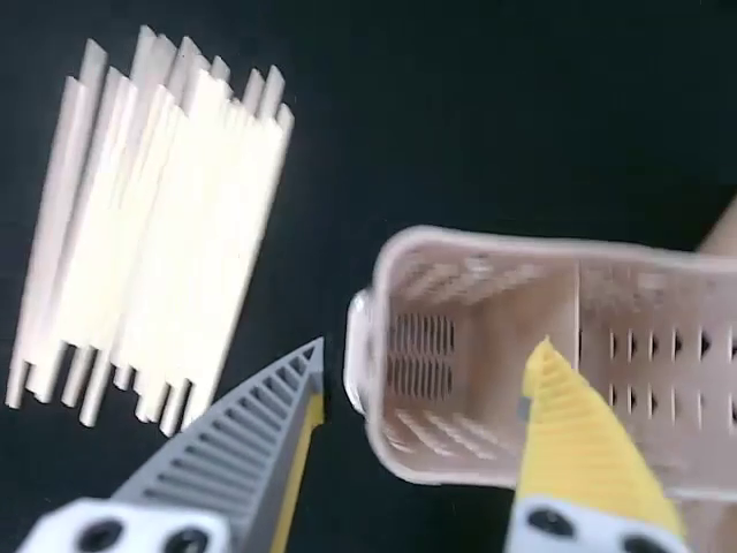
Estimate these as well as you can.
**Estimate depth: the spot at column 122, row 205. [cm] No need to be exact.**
Depth: 31 cm.

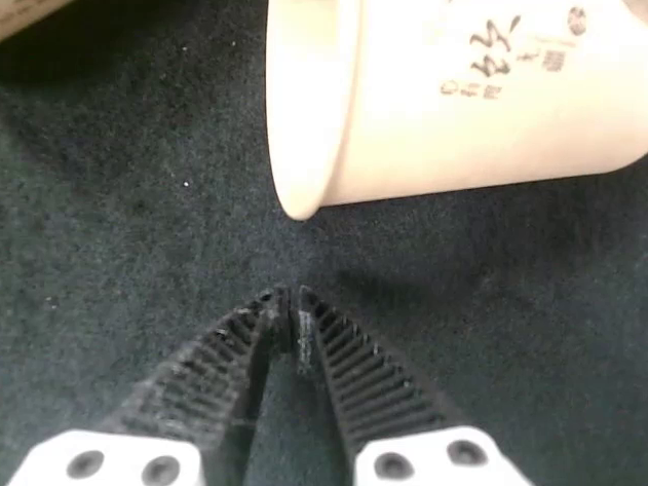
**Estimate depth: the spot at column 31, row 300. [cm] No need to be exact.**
Depth: 14 cm.

